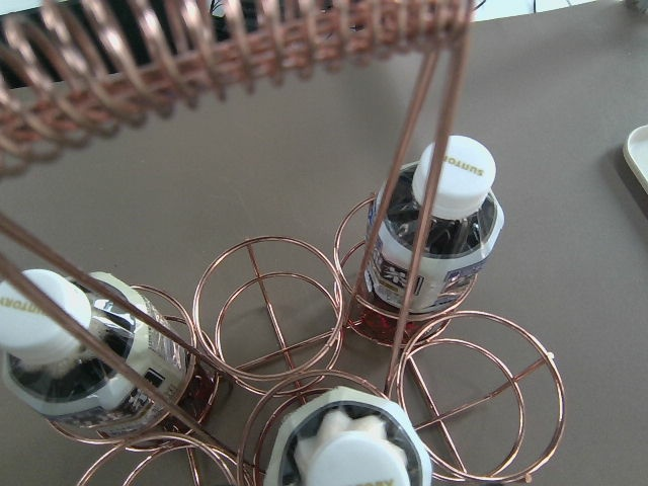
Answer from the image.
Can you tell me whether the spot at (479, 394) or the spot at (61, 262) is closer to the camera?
Closer: the spot at (61, 262)
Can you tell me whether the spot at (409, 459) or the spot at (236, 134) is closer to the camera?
Closer: the spot at (409, 459)
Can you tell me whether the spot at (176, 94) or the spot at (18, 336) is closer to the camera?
Closer: the spot at (176, 94)
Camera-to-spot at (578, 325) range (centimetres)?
It's about 37.9 centimetres away.
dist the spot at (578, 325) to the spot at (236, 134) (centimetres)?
It's about 35.5 centimetres.
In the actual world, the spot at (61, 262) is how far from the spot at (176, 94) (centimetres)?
I'd say 12.7 centimetres.
